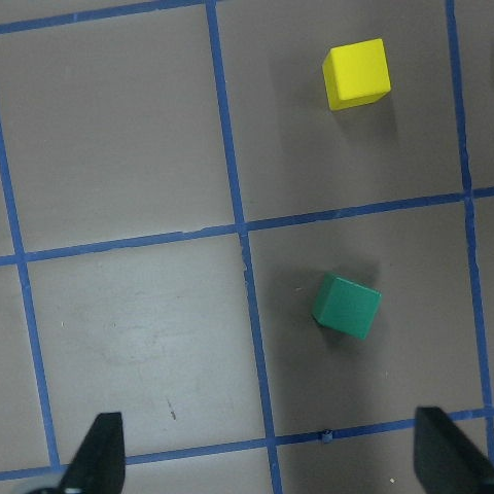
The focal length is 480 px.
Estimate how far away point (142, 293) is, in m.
0.518
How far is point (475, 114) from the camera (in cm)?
49.3
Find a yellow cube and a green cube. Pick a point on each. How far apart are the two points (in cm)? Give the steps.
Yellow cube: at (355, 73), depth ≈ 44.6 cm
Green cube: at (346, 306), depth ≈ 46.4 cm
Difference in the image plane ≈ 21.8 cm
Depth difference = 46.4 - 44.6 = 1.8 cm
Total distance = √(difference in the image plane² + depth difference²) = √(21.8² + 1.8²) = 21.9 cm
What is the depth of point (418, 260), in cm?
51.4
